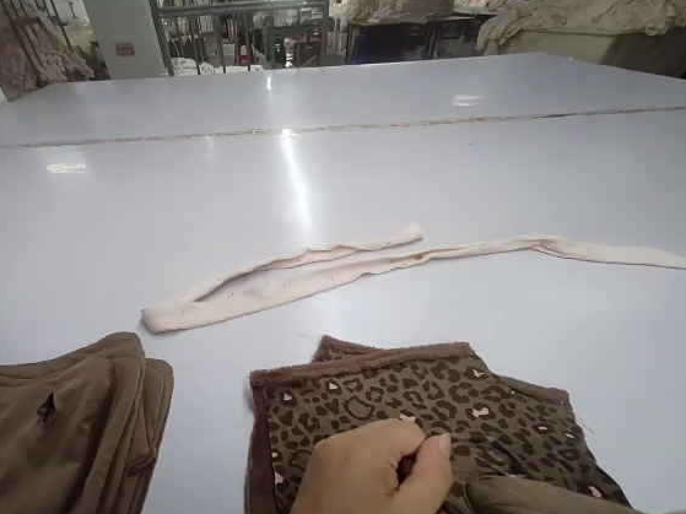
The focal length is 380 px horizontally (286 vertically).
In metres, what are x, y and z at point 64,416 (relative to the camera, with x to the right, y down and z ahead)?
(-0.202, 0.156, 0.237)

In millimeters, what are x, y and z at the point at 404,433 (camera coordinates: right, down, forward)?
(32, 131, 224)

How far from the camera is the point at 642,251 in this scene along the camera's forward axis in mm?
597

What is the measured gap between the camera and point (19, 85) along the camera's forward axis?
119.86 inches

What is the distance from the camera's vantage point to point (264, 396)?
1.033 feet

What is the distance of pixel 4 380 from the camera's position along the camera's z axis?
27.7 cm

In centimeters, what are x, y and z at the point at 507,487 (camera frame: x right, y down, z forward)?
(7.7, 15.1, 20.7)

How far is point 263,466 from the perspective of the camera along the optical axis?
271mm

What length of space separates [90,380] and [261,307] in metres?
0.210

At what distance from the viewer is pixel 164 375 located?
0.321m

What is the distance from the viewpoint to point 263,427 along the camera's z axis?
0.303 metres

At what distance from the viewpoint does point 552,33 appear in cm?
387.4

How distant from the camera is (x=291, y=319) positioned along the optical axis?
1798 millimetres
